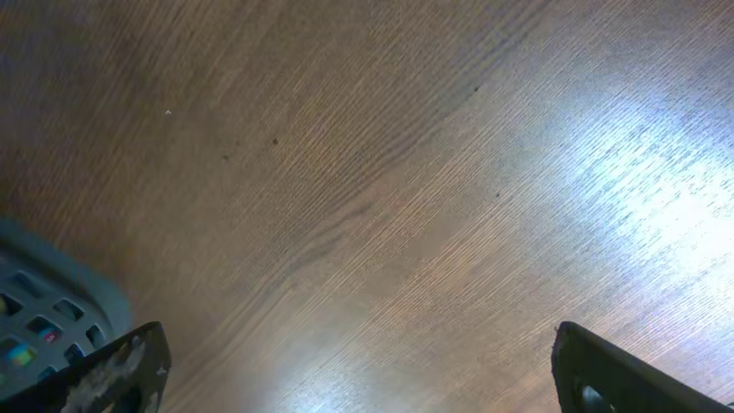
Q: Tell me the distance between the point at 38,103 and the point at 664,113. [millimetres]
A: Approx. 451 mm.
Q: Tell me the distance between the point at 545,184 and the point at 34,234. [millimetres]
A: Approx. 419 mm.
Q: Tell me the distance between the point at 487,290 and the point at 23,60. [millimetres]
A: Approx. 393 mm.
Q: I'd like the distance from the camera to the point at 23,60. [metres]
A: Approx. 0.264 m.
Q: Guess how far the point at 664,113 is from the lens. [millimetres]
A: Approx. 254 mm.
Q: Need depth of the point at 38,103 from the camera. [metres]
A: Approx. 0.275 m.
